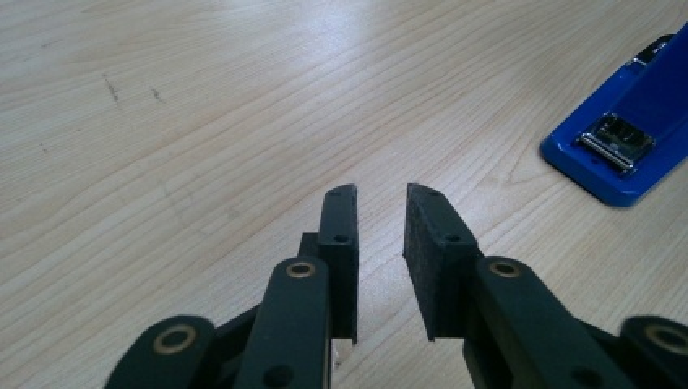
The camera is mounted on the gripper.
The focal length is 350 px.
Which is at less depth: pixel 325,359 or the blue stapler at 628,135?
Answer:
Pixel 325,359, I think.
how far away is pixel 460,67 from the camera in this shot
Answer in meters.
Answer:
0.220 m from the camera.
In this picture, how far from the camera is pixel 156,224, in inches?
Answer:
Maybe 6.4 in.
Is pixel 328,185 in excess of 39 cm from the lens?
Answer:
No.
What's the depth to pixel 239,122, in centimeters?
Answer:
19.6 cm, roughly.
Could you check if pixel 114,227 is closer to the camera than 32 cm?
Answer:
Yes.
